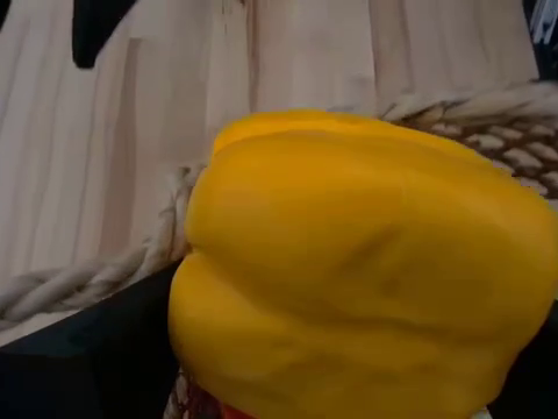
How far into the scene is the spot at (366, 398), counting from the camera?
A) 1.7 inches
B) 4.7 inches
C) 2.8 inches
C)

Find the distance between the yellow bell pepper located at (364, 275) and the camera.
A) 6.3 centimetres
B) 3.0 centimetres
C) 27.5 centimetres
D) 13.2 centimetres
A)

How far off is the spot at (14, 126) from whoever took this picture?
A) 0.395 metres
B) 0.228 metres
A)

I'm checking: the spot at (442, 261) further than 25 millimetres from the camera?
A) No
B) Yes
B)

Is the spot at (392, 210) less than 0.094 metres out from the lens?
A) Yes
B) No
A)

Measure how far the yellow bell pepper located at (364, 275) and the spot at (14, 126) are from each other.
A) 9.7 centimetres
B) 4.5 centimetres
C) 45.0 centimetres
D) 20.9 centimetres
C)

